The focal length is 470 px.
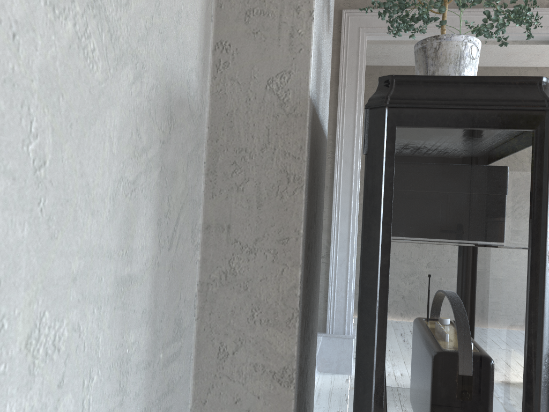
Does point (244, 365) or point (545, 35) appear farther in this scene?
point (545, 35)

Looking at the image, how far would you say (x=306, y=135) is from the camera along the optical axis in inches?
34.8

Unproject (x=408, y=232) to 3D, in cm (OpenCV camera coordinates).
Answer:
(19, 4, 79)

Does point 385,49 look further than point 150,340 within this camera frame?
Yes

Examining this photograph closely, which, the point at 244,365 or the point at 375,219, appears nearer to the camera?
the point at 375,219

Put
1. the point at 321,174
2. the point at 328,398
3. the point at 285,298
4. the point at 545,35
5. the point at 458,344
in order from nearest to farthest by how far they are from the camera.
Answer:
the point at 458,344, the point at 285,298, the point at 321,174, the point at 328,398, the point at 545,35

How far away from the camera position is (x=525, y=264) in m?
0.76

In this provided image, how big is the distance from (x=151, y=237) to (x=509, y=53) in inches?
232

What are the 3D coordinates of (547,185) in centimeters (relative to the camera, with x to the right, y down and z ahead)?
(40, -3, 76)

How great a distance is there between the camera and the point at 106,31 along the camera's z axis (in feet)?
1.81

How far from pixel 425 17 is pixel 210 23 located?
590 mm

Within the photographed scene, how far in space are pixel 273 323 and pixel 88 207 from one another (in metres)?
0.45

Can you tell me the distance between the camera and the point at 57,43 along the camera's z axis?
1.52ft

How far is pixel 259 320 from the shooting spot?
0.88 meters

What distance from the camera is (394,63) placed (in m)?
6.12

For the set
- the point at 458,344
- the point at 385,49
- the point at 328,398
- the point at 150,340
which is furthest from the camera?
the point at 385,49

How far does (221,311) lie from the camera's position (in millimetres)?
893

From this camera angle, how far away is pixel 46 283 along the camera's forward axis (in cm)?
47

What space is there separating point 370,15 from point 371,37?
172 mm

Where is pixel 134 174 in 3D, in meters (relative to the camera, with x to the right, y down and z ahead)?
(-0.21, -0.04, 0.63)

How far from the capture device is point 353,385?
140 inches

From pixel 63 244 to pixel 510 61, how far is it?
6348mm

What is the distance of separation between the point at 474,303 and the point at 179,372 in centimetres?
52
